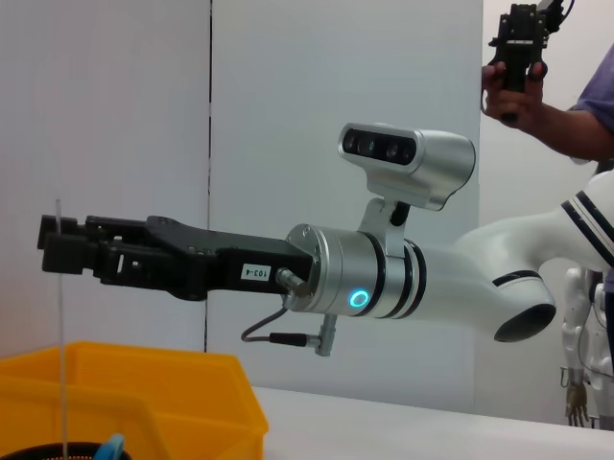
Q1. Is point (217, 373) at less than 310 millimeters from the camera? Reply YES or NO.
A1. NO

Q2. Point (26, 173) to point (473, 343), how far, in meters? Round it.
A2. My estimate is 0.59 meters.

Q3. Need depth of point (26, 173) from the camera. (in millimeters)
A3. Approximately 561 millimeters.

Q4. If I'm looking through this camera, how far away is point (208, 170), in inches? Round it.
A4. Its depth is about 36 inches.

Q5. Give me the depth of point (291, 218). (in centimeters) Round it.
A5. It's 87 centimeters away.

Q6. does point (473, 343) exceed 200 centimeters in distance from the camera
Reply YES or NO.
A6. NO

